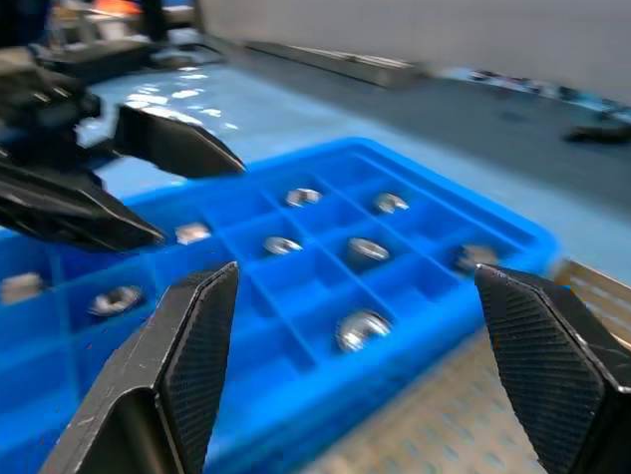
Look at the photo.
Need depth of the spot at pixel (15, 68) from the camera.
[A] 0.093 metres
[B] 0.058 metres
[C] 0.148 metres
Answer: C
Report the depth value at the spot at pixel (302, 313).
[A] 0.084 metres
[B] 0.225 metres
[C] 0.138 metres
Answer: B
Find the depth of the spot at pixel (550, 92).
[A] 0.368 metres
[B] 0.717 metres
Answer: B
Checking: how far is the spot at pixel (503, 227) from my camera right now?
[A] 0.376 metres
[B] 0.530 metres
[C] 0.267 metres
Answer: C
